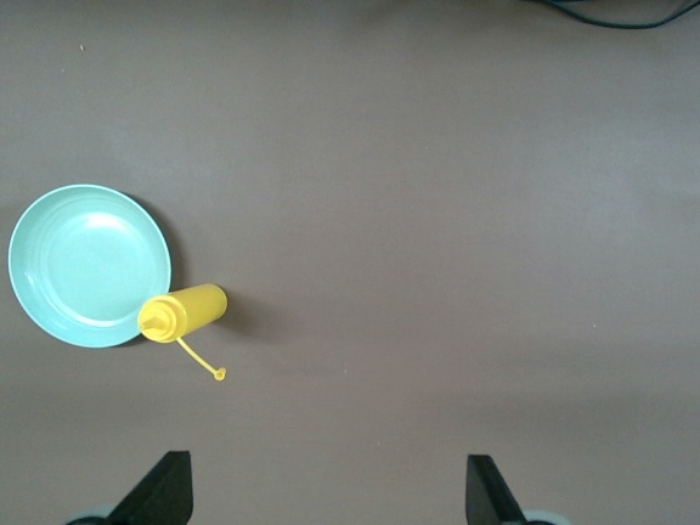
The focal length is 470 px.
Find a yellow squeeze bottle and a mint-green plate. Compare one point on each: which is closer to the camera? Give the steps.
Yellow squeeze bottle: pixel (173, 315), depth ≈ 44.5 cm
Mint-green plate: pixel (89, 254), depth ≈ 58.6 cm
Comparison: 44.5 < 58.6
Closer: yellow squeeze bottle
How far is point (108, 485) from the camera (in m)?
0.627
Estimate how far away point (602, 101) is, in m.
0.563
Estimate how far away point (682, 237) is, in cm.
58.0
